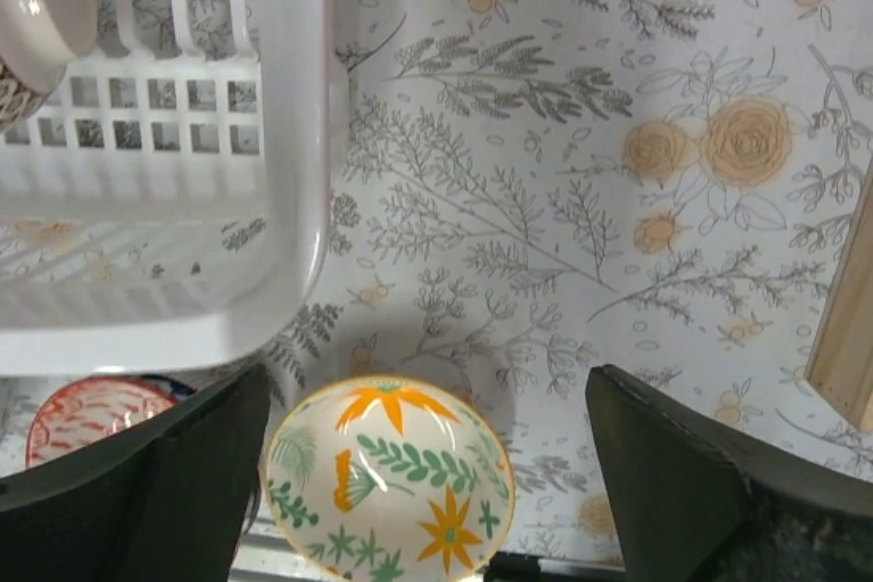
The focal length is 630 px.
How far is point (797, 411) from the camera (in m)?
0.32
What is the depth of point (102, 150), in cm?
30.9
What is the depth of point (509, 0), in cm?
27.7
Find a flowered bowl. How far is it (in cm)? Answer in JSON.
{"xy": [390, 488], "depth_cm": 35.0}
